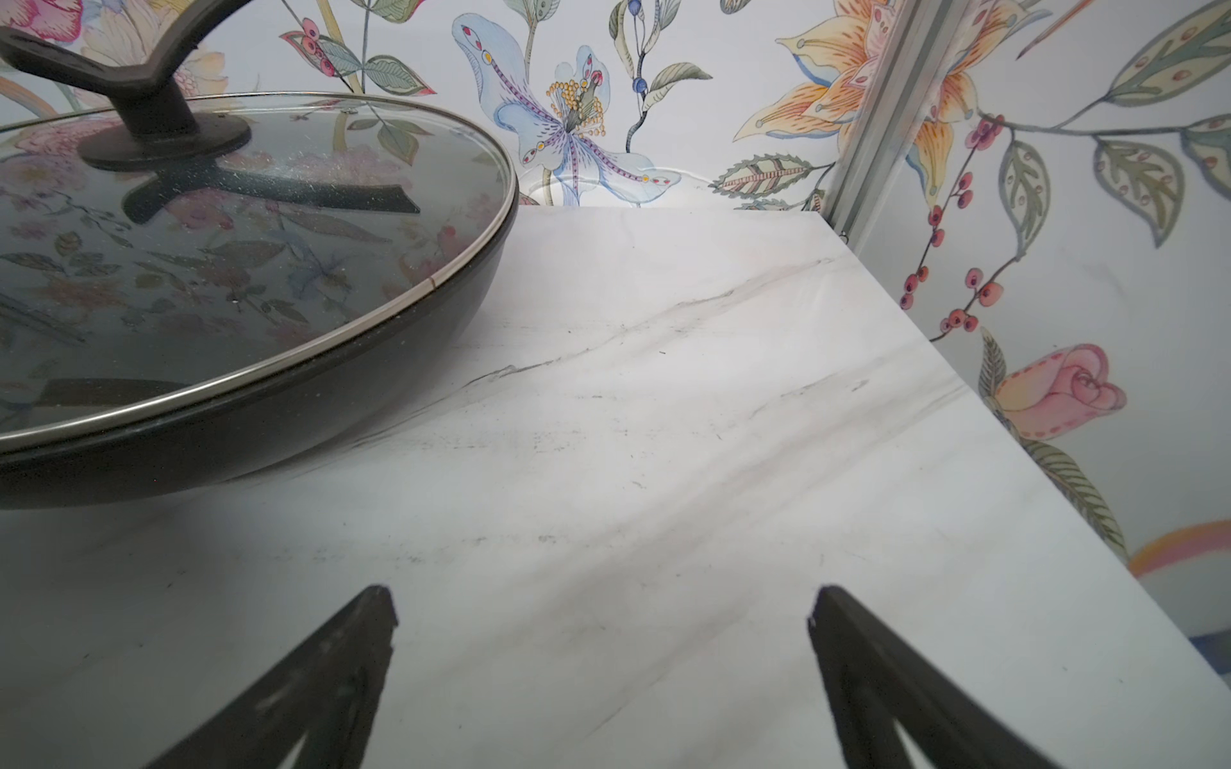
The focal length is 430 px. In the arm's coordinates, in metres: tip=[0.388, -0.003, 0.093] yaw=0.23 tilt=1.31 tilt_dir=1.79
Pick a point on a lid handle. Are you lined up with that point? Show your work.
Lid handle: pixel (164, 134)
Going straight down, the gripper lands at: (592, 713)
Gap right in the picture ≈ -0.187 m
Gap up in the picture ≈ 0.154 m
Picture right, in the arm's axes = (cos(yaw), sin(yaw)) = (cos(0.23), sin(0.23)) = (0.974, 0.228)
Picture up, in the arm's axes = (-sin(yaw), cos(yaw)) = (-0.228, 0.974)
Move = gap right × picture right + gap up × picture up = -0.187 × (0.974, 0.228) + 0.154 × (-0.228, 0.974) = (-0.217, 0.107) m
Target = tip + move = (0.388, -0.003) + (-0.217, 0.107) = (0.171, 0.104) m
Length of the move = √((-0.217)² + 0.107²) = 0.242 m
Lined up (within 0.02 m)? 0.242 ≥ 0.02, so no
